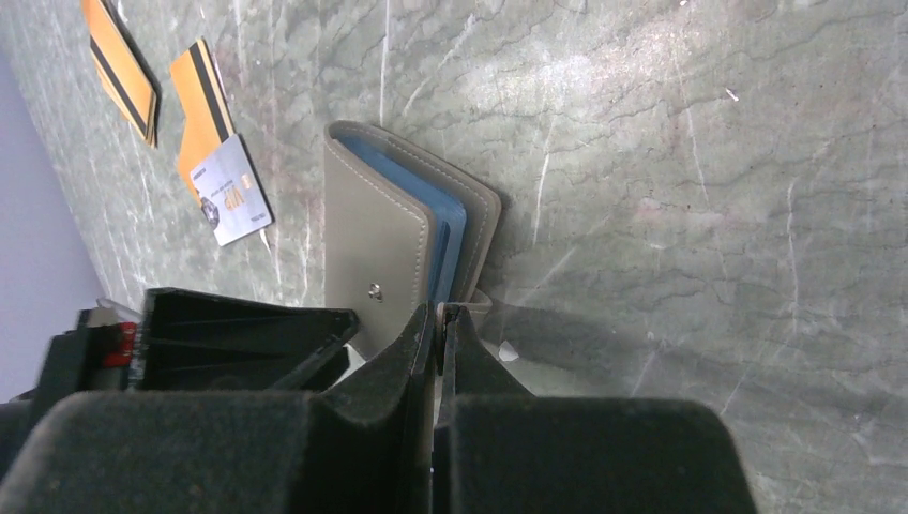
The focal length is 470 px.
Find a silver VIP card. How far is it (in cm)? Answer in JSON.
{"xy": [235, 208], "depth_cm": 29.1}
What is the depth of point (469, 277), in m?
0.174
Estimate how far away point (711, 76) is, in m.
0.112
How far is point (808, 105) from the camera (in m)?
0.102
